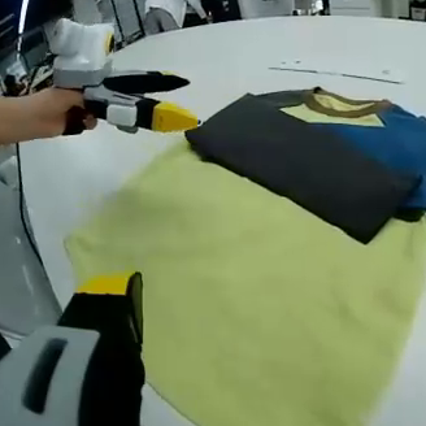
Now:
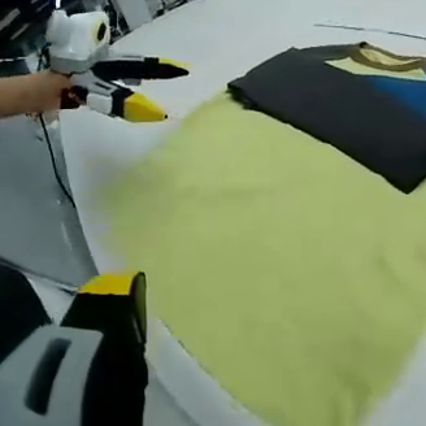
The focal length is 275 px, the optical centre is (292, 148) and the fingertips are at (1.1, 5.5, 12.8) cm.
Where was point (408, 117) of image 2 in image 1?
[363, 166]
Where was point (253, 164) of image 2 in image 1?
[213, 219]
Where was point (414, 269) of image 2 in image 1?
[377, 315]
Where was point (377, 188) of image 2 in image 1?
[335, 240]
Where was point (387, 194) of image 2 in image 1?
[346, 245]
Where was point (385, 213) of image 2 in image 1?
[344, 264]
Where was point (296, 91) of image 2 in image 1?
[252, 142]
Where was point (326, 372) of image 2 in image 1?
[301, 411]
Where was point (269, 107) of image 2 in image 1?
[225, 159]
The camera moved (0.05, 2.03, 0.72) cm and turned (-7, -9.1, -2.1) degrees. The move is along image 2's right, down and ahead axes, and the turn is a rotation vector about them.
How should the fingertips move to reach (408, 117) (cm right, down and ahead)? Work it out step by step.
Match in image 1: (363, 166)
Lens distortion: too large to triangulate
Depth by eye ≈ 26.1 cm
Right of the camera ≈ 11.8 cm
Down from the camera ≈ -3.2 cm
Offset = (right, down, depth) - fingertips = (11.8, -3.2, 26.1) - (1.1, 5.5, 12.8) = (10.7, -8.7, 13.3) cm
Would the fingertips close on that exact spot? no
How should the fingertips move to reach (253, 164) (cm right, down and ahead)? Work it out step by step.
Match in image 1: (213, 219)
Lens distortion: too large to triangulate
Depth by eye ≈ 26.9 cm
Right of the camera = (x - centre x) * depth / focal length = (253 - 292) * 26.9 / 275 = -3.8 cm
Down from the camera = (y - centre y) * depth / focal length = (164 - 148) * 26.9 / 275 = 1.6 cm
Offset = (right, down, depth) - fingertips = (-3.8, 1.6, 26.9) - (1.1, 5.5, 12.8) = (-4.9, -3.9, 14.1) cm
Would the fingertips close on that exact spot? no
